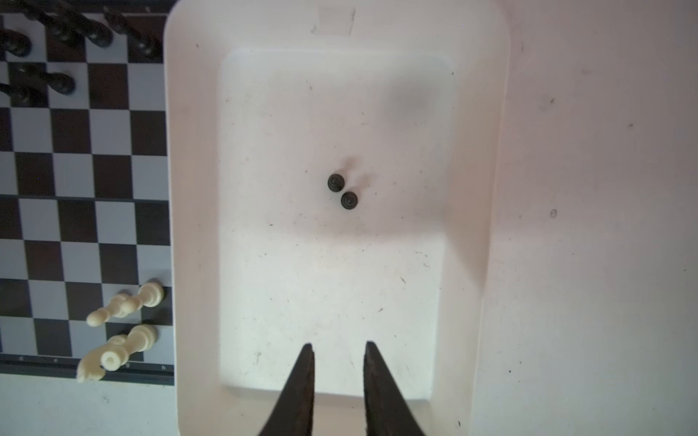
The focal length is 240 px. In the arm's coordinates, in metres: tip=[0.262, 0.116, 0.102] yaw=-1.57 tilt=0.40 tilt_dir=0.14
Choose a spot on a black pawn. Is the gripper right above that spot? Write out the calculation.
Black pawn: at (149, 46)
Spot straight below the gripper: (341, 279)
Error right in the picture ≈ -0.118 m
Error up in the picture ≈ 0.146 m
Picture right, in the arm's axes = (cos(yaw), sin(yaw)) = (cos(-1.57), sin(-1.57)) = (0.001, -1.000)
Picture up, in the arm's axes = (-sin(yaw), cos(yaw)) = (1.000, 0.001)
Move = error right × picture right + error up × picture up = -0.118 × (0.001, -1.000) + 0.146 × (1.000, 0.001) = (0.146, 0.118) m
Target = tip + move = (0.262, 0.116) + (0.146, 0.118) = (0.408, 0.234) m
Length of the move = √(0.146² + 0.118²) = 0.188 m
Lined up (within 0.02 m)? 0.188 ≥ 0.02, so no
